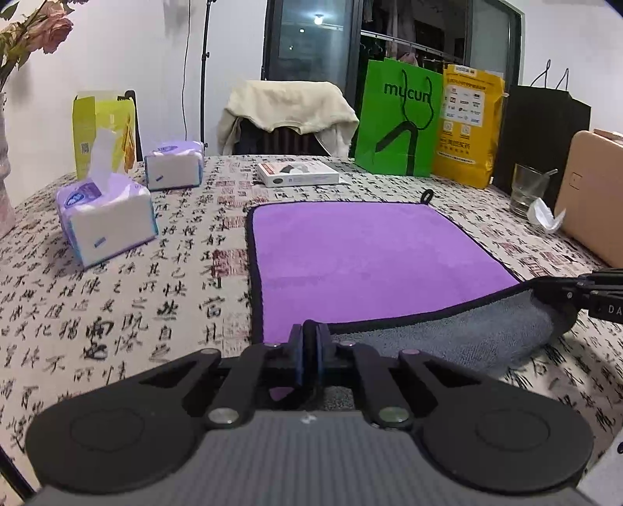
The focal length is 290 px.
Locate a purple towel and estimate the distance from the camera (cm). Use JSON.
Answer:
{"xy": [361, 256], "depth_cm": 28.8}

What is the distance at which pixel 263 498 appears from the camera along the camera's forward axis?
1.40 inches

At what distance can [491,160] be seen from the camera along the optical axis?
0.63 m

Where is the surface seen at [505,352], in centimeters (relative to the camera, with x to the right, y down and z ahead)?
(14.2, 6.8, 16.8)

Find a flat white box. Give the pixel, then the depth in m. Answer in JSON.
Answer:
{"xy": [297, 174], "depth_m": 0.477}

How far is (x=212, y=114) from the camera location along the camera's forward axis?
1537mm

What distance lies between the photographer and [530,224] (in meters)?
0.46

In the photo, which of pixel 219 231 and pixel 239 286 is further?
pixel 219 231

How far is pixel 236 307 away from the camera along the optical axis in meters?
0.21

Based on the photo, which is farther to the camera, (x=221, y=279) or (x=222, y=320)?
(x=221, y=279)

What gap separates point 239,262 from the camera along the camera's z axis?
0.27 m

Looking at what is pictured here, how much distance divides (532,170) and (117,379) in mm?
706

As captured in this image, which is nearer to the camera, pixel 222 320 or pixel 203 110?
pixel 222 320

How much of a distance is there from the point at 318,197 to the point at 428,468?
1.396ft

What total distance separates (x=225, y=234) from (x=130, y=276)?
0.12 meters

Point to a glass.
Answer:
[525,189]

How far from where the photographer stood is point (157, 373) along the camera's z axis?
0.236 feet

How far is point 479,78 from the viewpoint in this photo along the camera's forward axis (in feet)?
1.65

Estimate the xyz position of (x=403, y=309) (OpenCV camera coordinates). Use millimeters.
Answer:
(75, 40, 223)

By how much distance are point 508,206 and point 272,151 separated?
110.6 centimetres

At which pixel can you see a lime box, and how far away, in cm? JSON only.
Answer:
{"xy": [85, 125], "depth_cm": 32.3}
